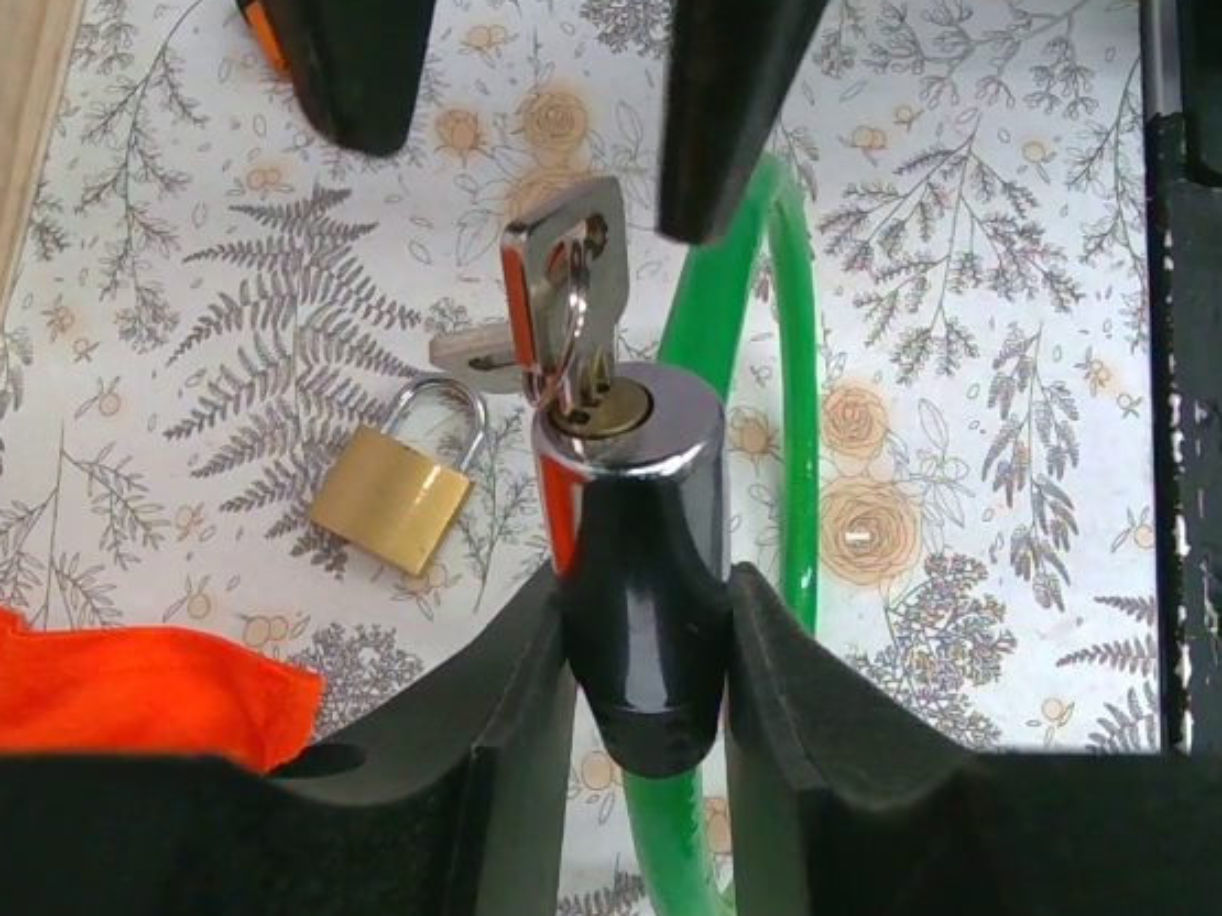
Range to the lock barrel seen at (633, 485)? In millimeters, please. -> ~98 mm
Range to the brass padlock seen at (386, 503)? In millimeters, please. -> ~332 mm
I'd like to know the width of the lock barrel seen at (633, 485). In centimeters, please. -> ~2.0 cm
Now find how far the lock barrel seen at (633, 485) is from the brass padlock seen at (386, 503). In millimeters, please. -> ~253 mm
